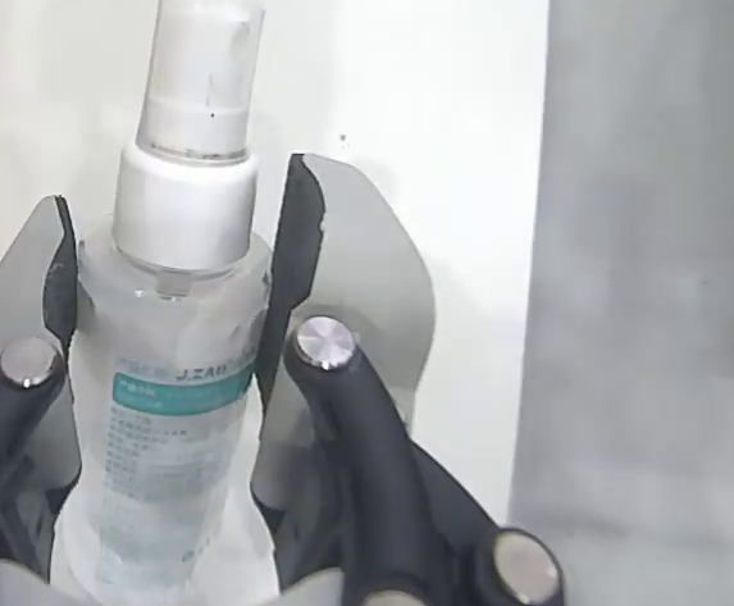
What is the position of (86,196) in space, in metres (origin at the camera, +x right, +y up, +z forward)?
(-0.098, 0.036, 0.200)

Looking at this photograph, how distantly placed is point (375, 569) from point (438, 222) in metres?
0.14

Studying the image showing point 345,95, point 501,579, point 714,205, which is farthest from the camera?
point 714,205

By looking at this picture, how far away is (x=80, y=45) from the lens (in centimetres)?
19.7

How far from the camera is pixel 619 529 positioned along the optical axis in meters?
0.83

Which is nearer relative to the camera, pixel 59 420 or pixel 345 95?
pixel 59 420

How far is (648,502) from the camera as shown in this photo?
0.83 metres

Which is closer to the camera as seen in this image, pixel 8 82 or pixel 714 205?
pixel 8 82

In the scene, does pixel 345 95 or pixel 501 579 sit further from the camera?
pixel 345 95

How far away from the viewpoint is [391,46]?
195 mm

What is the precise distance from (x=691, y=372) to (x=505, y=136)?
0.72m

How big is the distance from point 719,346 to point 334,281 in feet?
2.73

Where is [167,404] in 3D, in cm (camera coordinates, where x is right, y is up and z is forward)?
(-3.5, -1.8, 10.8)

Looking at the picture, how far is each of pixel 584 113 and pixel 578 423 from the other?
36.9 centimetres

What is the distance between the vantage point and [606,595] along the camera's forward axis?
0.84 meters

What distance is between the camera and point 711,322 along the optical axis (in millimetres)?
826

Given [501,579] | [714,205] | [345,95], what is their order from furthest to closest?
[714,205] > [345,95] > [501,579]

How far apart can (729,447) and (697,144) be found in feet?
1.15

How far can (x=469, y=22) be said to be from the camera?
19.4 centimetres

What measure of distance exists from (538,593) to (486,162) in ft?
0.47

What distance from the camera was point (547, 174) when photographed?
0.81m

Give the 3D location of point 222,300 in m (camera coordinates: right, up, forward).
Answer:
(-0.025, 0.000, 0.104)

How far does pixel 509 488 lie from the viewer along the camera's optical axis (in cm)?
20.2
